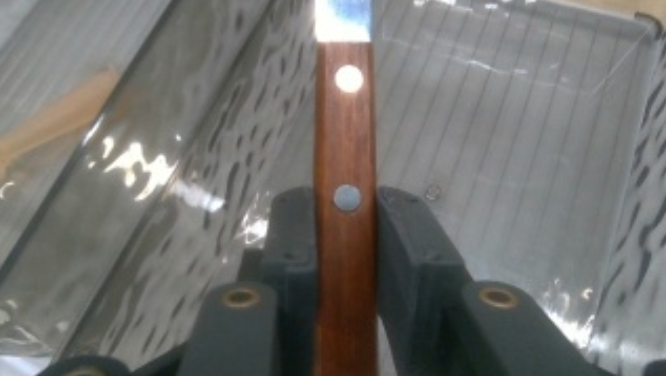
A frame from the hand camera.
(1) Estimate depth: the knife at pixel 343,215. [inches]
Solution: Around 3.6 in.
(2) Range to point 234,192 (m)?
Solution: I'd estimate 0.208 m.
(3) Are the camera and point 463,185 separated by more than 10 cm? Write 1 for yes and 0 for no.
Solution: 1
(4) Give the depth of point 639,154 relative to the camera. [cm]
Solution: Somewhere near 20.5 cm.
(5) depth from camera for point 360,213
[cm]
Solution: Estimated at 9.1 cm.
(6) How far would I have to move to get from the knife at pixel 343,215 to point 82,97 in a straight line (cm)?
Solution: About 19.7 cm.
